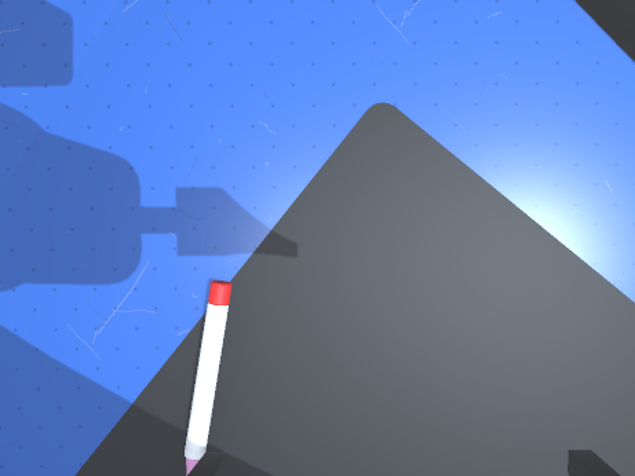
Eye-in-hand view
In this image, the marker at column 207, row 372 sits on the gripper's left.
Along the tool axis, the marker at column 207, row 372 sits beyond the tool tip by 22.4 cm.
Relative to the fingertips, the closer of point column 51, row 222 and point column 211, row 315 is point column 211, row 315.
